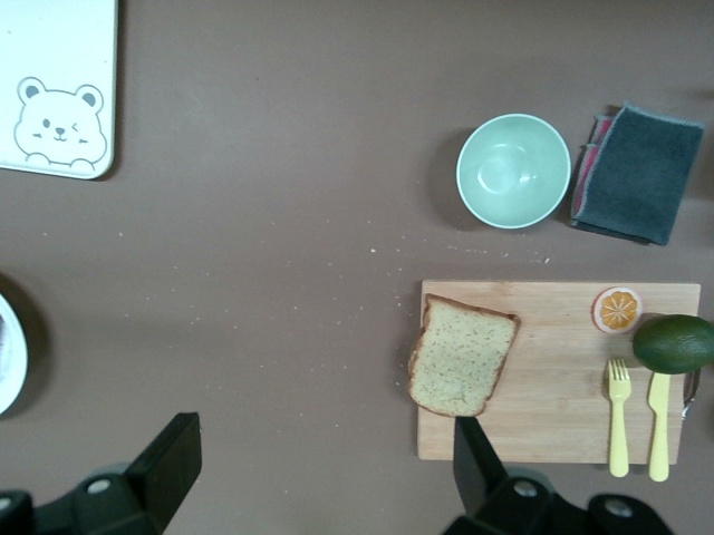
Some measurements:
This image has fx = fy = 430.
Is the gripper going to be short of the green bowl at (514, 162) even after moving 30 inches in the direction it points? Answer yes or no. No
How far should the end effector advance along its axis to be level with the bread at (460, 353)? 34.1 centimeters
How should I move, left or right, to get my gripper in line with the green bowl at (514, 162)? Right
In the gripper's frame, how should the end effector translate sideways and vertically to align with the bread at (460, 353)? Right 13.3 centimeters; down 8.1 centimeters
